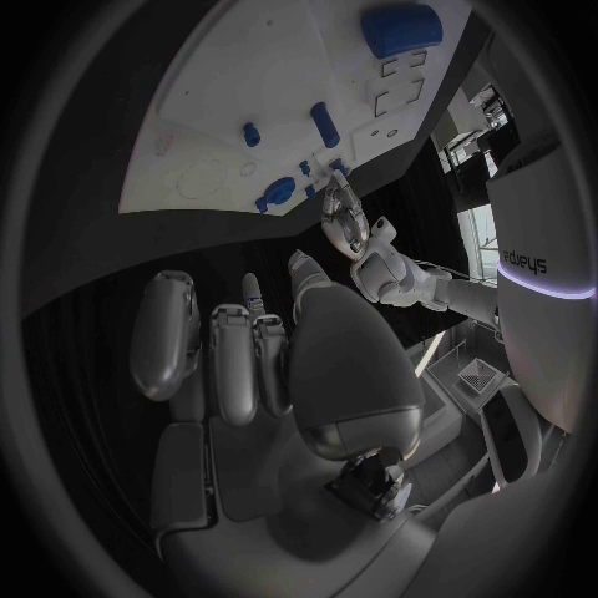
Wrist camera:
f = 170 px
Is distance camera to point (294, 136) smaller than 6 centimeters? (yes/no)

no

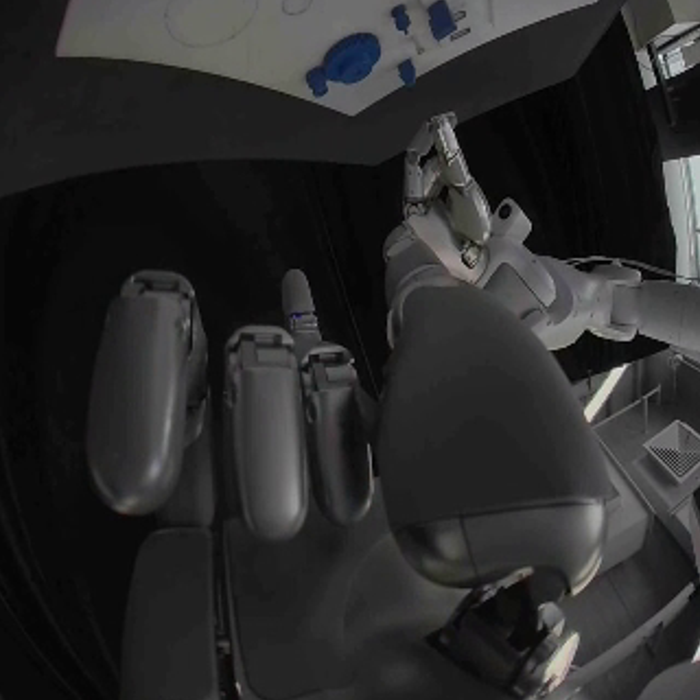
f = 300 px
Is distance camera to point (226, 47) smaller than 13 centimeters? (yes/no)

no

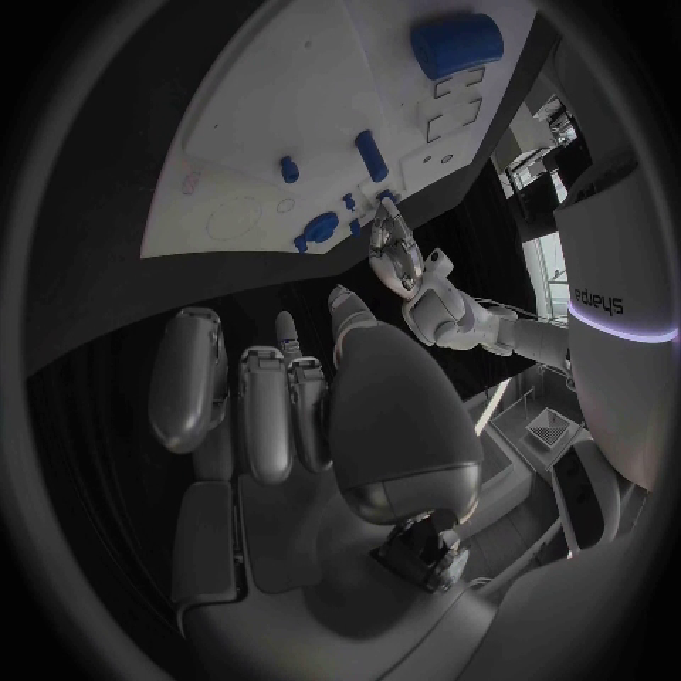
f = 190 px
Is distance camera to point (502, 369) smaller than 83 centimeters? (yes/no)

no

